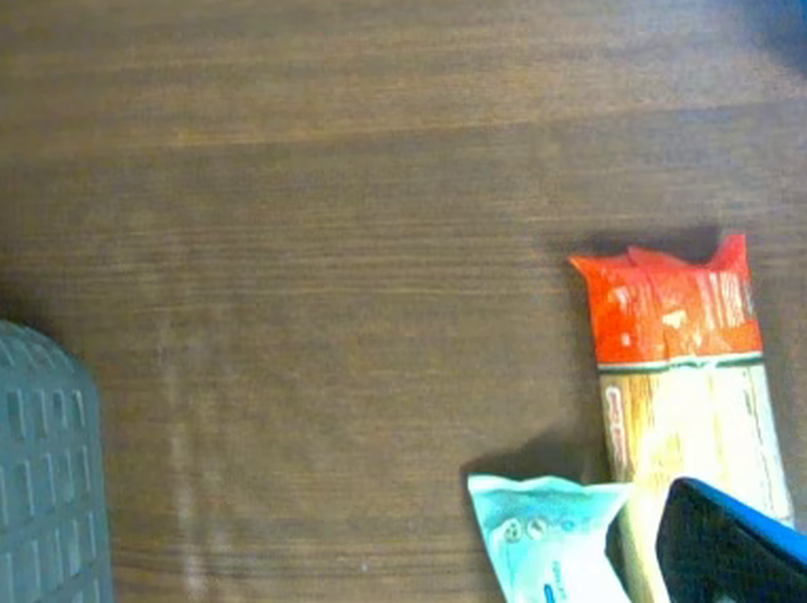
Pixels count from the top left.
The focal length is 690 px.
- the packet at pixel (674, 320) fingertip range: 313 mm
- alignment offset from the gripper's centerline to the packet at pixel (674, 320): right: 178 mm; down: 102 mm
